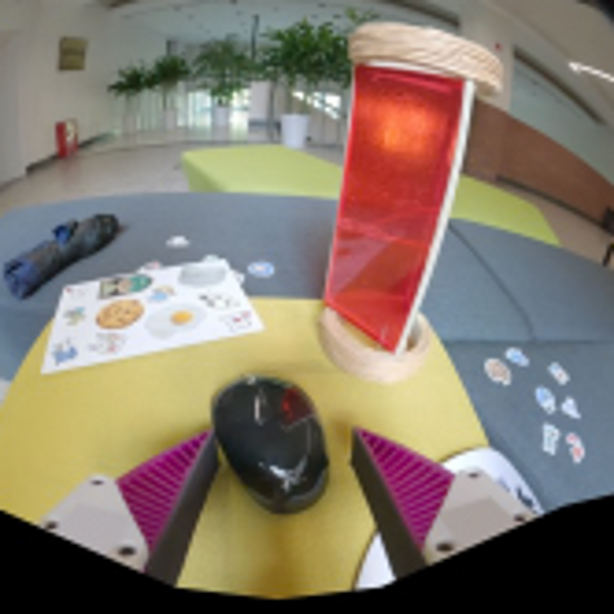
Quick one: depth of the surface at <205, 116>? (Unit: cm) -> 485.3
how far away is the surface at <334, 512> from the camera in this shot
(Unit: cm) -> 16.8
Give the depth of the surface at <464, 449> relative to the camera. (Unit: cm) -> 21.2
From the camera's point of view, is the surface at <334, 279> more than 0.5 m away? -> No.
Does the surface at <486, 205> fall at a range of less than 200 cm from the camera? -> Yes.
